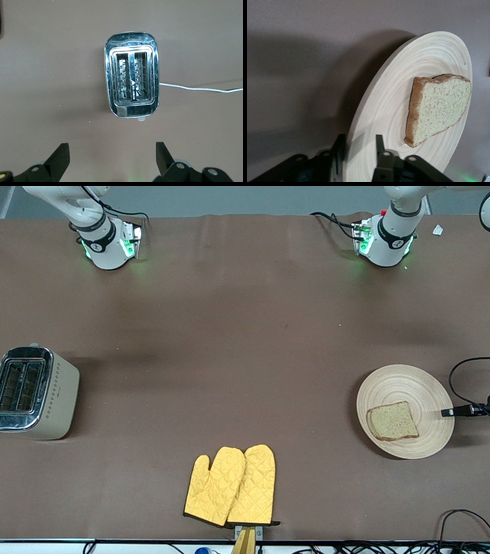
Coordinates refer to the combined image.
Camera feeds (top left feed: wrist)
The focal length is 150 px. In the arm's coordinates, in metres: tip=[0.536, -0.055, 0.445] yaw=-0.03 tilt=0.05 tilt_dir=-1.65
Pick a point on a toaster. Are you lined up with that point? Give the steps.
Toaster: pixel (132, 74)
Spot straight below the gripper: (118, 96)
Gap right in the image ≈ 0.043 m
Gap up in the image ≈ 0.065 m
Image right, in the arm's axes = (cos(yaw), sin(yaw)) = (cos(-0.03), sin(-0.03)) = (1.000, -0.030)
Image up, in the arm's axes = (-sin(yaw), cos(yaw)) = (0.030, 1.000)
Move = gap right × image right + gap up × image up = 0.043 × (1.000, -0.030) + 0.065 × (0.030, 1.000) = (0.045, 0.064) m
Goal = tip + move = (0.536, -0.055) + (0.045, 0.064) = (0.581, 0.009) m
Length of the move = √(0.045² + 0.064²) = 0.078 m
Lined up (within 0.02 m)? 0.078 ≥ 0.02, so no
